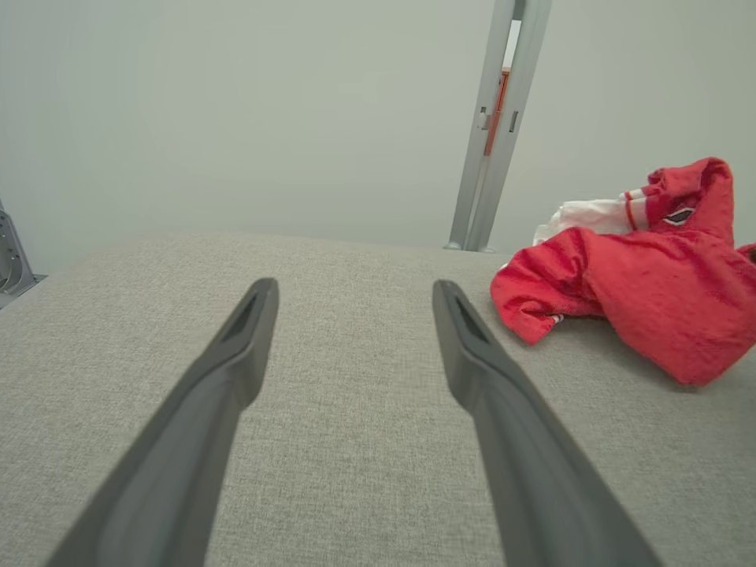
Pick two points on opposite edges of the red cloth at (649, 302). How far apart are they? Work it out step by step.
Actual size ~ 12.2 cm
Edge pixels: (610, 235), (698, 385)
Size in the image = sqrt((698 - 610)**2 + (385 - 235)**2) = 174 px
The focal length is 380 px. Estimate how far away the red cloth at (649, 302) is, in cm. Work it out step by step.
Depth = focal length * actual size / size in the image = 380 * 12.2 / 174 = 26.6 cm
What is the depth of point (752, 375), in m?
0.29
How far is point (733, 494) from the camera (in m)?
0.21
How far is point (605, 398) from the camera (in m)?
0.26
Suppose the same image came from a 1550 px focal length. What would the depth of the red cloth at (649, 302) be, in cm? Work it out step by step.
Depth = focal length * actual size / size in the image = 1550 * 12.2 / 174 = 108.7 cm
